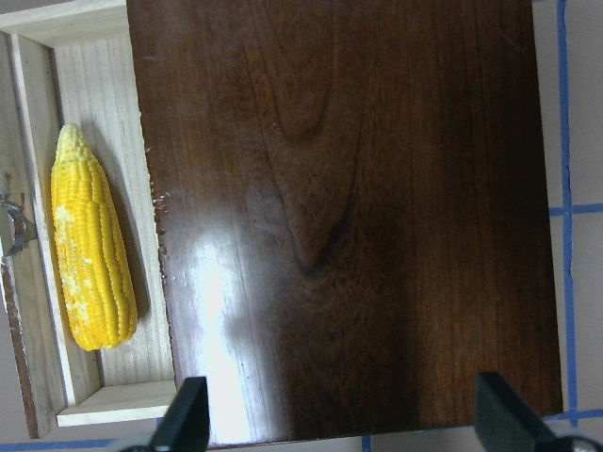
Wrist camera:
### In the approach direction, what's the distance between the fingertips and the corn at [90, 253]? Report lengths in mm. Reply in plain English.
In the pointing direction, the distance still to close between the jaws and the corn at [90, 253] is 229 millimetres.

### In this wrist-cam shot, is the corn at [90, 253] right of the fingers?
no

